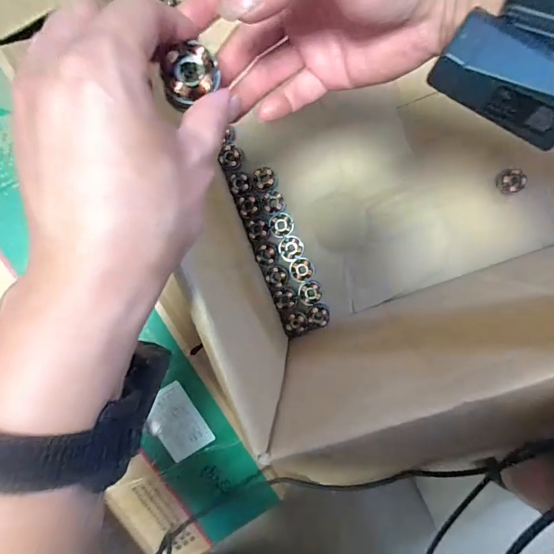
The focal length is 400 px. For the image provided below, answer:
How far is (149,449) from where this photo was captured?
43.3 cm

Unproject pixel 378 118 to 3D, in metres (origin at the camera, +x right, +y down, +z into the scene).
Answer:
(0.121, -0.189, 0.472)

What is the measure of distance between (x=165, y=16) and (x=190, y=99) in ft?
0.12

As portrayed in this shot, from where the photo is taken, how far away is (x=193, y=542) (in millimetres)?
458

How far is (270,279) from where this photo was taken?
0.49 meters

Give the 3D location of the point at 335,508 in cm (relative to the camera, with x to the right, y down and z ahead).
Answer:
(9.0, 35.8, 61.1)

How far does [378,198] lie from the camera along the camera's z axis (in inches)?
19.47

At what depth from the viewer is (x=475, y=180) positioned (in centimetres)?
48.1

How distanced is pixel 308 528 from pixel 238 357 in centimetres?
49.1

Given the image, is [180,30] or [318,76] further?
[318,76]

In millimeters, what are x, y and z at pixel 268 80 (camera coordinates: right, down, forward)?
(-5, -127, 255)

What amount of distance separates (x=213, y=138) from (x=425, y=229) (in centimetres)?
37.6

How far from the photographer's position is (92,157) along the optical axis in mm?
145

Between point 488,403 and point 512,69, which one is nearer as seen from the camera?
point 512,69

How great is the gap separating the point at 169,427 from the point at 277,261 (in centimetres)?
22.6

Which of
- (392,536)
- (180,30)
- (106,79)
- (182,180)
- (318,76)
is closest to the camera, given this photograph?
(106,79)

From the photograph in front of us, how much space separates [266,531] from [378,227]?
473 mm

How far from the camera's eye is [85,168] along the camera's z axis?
0.15 meters

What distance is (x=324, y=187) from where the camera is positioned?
0.50 metres

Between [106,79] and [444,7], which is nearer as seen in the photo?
[106,79]

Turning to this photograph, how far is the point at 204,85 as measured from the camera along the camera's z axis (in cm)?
19.9

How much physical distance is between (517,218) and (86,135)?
1.644 ft

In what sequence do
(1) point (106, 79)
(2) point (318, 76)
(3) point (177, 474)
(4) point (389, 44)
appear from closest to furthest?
(1) point (106, 79) → (4) point (389, 44) → (2) point (318, 76) → (3) point (177, 474)
